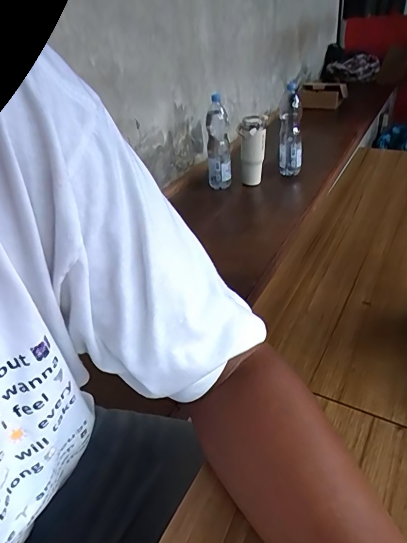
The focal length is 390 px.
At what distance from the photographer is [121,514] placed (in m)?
0.440

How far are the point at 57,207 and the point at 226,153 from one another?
138.7 centimetres

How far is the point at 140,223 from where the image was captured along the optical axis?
24.1cm

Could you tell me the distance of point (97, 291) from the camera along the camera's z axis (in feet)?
0.811

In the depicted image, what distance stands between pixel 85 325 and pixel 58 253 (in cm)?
5.9

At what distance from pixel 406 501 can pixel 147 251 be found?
0.867ft

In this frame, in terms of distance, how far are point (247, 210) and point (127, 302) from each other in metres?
1.307

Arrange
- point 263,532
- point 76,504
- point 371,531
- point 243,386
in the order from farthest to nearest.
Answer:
point 76,504
point 243,386
point 263,532
point 371,531

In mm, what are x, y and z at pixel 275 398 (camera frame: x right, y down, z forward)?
(52, 91, 280)

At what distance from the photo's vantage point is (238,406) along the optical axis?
280mm

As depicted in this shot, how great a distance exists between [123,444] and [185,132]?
1346 millimetres

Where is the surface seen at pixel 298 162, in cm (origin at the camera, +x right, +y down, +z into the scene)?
(39.1, -44.7, 160.5)

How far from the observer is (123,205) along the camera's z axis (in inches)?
9.17

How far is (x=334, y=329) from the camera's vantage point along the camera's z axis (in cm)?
43.3

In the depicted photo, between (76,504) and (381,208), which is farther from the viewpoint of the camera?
(381,208)

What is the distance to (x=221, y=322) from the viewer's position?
0.281 meters

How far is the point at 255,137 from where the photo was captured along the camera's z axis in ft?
4.765

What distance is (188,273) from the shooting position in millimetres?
270

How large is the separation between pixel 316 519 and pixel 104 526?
30.0cm

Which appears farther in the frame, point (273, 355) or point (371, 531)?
point (273, 355)

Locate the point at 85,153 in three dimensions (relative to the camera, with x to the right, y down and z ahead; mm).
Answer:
(-63, -63, 209)

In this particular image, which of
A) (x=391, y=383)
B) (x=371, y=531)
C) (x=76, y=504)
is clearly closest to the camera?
(x=371, y=531)

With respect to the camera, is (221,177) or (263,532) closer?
(263,532)
